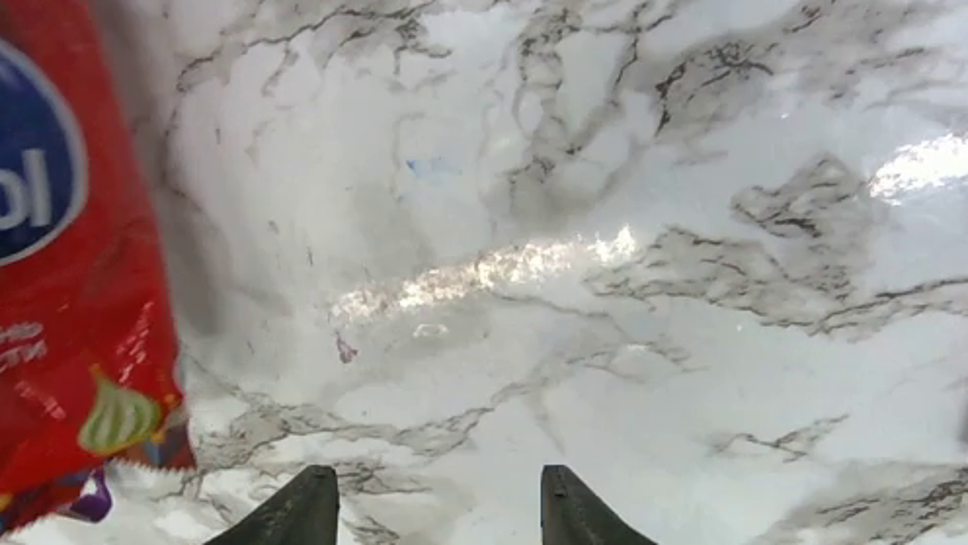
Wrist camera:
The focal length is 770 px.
The separation between the fingertips and the packet at (8, 344) measures 112 mm.
